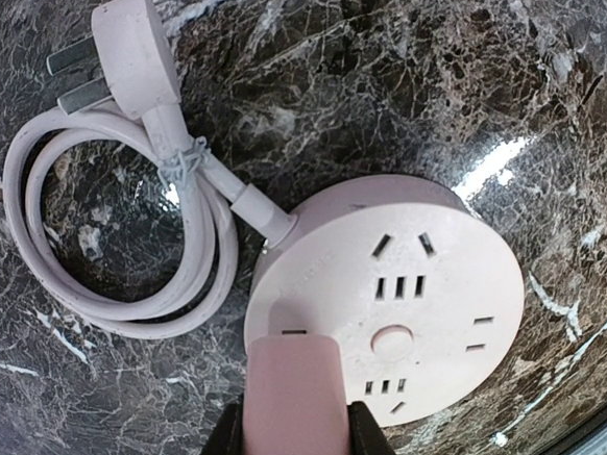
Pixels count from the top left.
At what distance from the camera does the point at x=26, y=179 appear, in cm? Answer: 11.9 cm
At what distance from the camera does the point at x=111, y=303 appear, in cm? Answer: 13.4 cm
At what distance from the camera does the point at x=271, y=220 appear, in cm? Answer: 10.9 cm
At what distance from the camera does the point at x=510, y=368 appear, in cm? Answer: 16.2 cm
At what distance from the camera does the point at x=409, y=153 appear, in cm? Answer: 11.8 cm
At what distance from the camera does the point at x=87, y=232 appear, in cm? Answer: 13.0 cm
